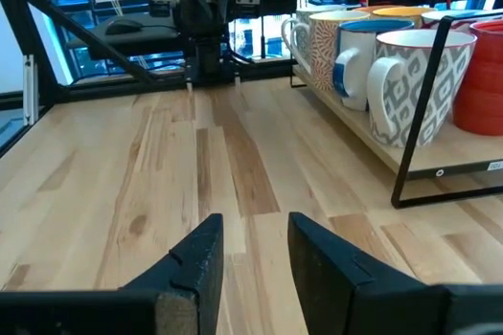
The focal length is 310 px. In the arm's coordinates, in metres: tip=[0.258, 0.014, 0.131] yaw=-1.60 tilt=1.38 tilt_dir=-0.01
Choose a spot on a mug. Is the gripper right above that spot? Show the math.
Mug: pixel (359, 33)
Going straight down, the gripper lands: below the picture
Error right in the picture ≈ 0.142 m
Error up in the picture ≈ 0.302 m
Picture right, in the arm's axes = (cos(yaw), sin(yaw)) = (cos(-1.60), sin(-1.60)) = (-0.029, -1.000)
Picture up, in the arm's axes = (-sin(yaw), cos(yaw)) = (1.000, -0.029)
Move = error right * picture right + error up * picture up = 0.142 * (-0.029, -1.000) + 0.302 * (1.000, -0.029) = (0.298, -0.151) m
Target = tip + move = (0.258, 0.014) + (0.298, -0.151) = (0.556, -0.137) m
Distance to move = sqrt(0.298^2 + (-0.151)^2) = 0.334 m
Lined up (within 0.02 m)? 0.334 >= 0.02, so no
